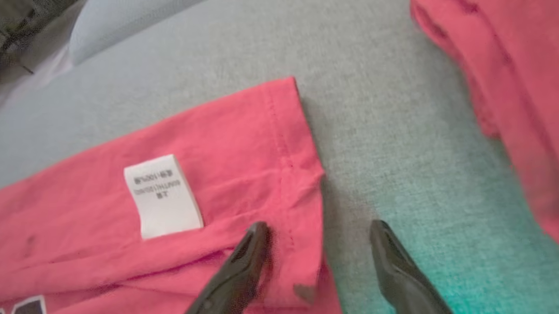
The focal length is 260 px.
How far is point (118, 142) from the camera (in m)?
0.13
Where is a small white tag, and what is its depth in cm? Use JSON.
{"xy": [167, 208], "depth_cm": 10.5}
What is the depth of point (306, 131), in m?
0.11
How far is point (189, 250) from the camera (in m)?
0.10
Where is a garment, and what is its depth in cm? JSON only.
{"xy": [115, 283], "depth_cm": 10.8}
